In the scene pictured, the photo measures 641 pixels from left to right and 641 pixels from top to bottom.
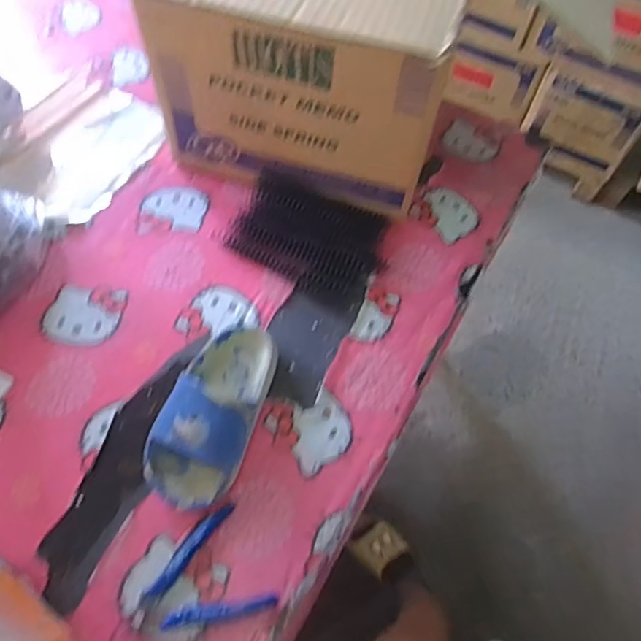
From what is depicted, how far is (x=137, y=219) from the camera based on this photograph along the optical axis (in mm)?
618

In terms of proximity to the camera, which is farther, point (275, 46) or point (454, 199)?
point (454, 199)

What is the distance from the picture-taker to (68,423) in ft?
1.61

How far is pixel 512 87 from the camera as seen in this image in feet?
5.69

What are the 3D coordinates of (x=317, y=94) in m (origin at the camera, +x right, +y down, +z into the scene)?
(-0.003, -0.223, 0.514)

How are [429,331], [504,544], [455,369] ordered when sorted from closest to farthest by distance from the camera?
[429,331] < [504,544] < [455,369]

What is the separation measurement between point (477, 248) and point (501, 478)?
35.99 inches

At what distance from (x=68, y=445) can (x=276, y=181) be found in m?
0.35

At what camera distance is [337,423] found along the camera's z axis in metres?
0.50

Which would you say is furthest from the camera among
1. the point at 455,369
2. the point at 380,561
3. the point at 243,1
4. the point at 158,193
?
the point at 455,369

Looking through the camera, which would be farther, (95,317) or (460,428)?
(460,428)

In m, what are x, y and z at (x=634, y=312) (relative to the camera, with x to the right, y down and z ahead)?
(0.970, -0.024, 1.610)

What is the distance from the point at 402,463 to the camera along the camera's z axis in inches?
52.78

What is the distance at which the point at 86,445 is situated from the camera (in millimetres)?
481

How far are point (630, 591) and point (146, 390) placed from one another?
4.374ft

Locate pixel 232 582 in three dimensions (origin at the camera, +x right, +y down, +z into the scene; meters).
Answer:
(-0.073, 0.217, 0.430)

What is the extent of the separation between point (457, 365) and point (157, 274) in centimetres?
112.7

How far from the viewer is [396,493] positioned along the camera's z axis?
131.0 cm

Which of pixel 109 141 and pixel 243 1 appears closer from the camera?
pixel 243 1

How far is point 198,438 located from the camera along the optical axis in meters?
0.44

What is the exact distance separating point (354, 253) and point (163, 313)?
21.8 centimetres

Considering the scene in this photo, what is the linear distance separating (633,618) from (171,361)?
4.294ft

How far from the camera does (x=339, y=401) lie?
0.52 meters
